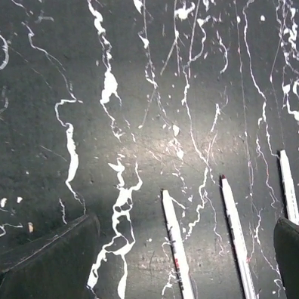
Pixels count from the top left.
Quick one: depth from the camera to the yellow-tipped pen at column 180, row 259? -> 0.260 m
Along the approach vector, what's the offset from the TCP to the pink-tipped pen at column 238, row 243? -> 0.053 m
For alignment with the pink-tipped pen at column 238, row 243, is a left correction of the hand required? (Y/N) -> N
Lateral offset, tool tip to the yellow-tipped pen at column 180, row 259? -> left by 0.006 m
